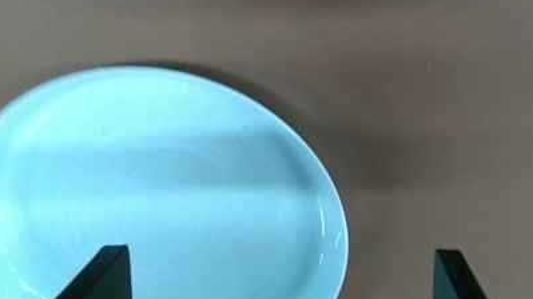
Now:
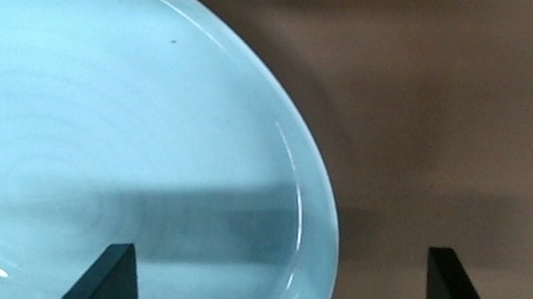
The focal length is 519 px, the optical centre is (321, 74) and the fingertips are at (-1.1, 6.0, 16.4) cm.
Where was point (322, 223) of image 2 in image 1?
[336, 222]
